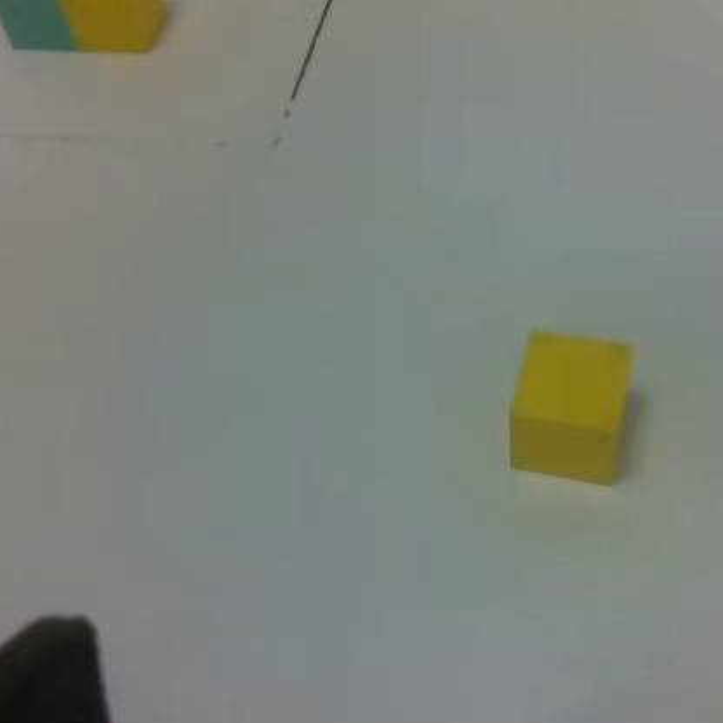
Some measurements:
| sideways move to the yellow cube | 5.5cm right. |
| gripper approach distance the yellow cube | 25.4cm. |
